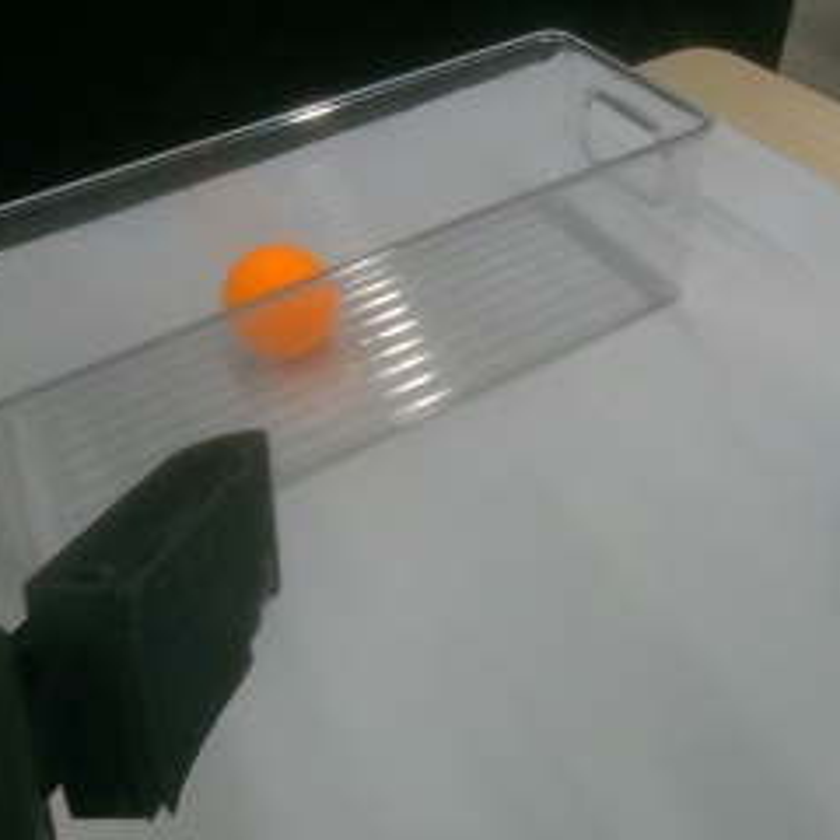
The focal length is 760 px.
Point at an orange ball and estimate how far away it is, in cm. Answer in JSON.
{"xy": [285, 327], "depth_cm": 21.5}
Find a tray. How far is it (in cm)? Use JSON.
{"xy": [481, 183], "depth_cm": 33.3}
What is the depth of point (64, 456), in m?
0.206
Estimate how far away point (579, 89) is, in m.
0.306
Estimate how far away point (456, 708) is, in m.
0.201
